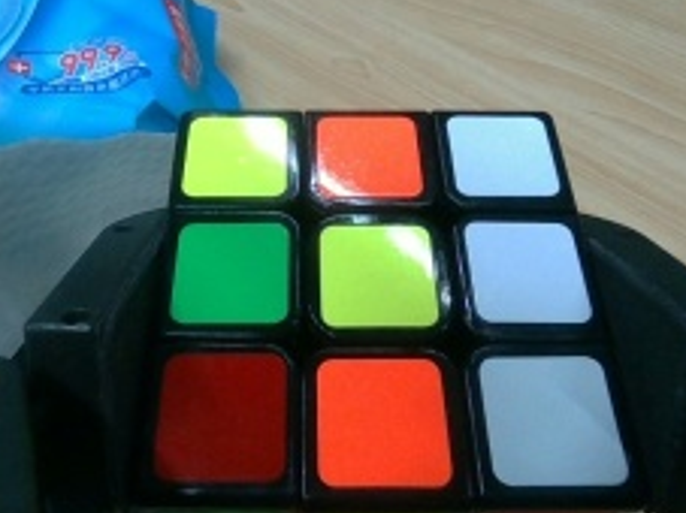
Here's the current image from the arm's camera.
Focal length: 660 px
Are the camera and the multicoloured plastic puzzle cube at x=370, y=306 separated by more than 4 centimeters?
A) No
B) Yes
B)
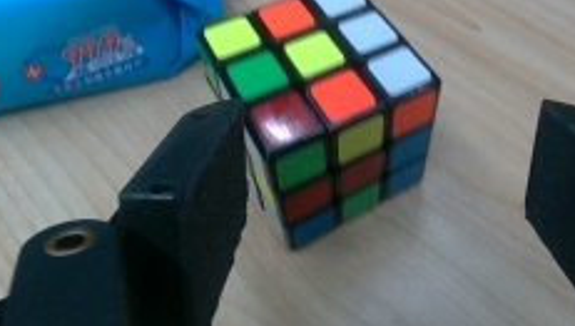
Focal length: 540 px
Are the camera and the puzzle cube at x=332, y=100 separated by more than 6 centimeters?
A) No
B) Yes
B)
